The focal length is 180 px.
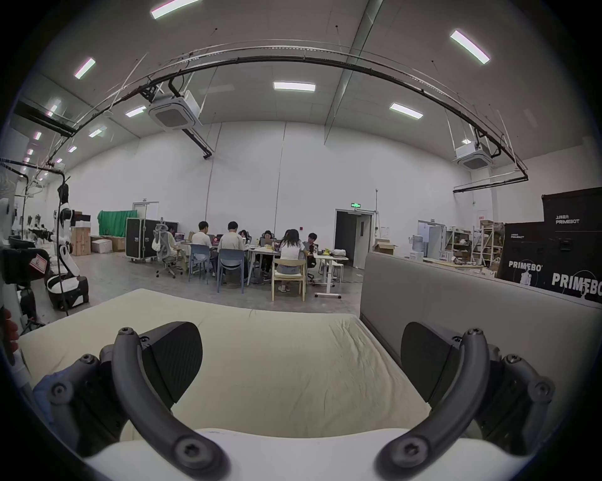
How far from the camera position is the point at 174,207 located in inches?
228.45

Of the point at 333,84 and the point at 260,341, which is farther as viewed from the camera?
the point at 333,84

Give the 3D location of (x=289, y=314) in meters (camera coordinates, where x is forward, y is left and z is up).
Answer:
(1.272, 0.087, -0.556)

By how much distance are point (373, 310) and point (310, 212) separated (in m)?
5.347

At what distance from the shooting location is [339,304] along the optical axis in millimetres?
2920

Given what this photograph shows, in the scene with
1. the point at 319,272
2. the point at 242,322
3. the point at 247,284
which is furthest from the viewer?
the point at 319,272

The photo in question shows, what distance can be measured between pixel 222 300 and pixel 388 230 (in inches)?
245.08

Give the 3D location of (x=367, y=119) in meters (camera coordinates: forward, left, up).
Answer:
(5.315, -2.478, 4.510)

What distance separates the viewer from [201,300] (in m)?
2.424

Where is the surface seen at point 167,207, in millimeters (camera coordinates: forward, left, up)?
(5778, 5315, 1330)

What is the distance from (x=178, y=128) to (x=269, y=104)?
11.402ft

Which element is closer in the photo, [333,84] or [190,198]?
[333,84]

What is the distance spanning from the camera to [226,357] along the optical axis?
680 millimetres

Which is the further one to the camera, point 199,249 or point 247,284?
point 247,284

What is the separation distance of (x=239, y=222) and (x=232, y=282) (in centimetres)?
287.7

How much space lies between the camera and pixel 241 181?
597.0 cm

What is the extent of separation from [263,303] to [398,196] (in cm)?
658.6

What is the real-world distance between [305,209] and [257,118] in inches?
163.22

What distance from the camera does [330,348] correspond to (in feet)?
2.771

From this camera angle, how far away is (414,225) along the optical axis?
659.9cm

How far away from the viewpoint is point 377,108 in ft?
15.096

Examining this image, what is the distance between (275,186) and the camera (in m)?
6.069

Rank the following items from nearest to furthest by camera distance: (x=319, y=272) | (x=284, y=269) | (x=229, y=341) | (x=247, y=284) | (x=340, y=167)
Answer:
(x=229, y=341), (x=284, y=269), (x=247, y=284), (x=319, y=272), (x=340, y=167)
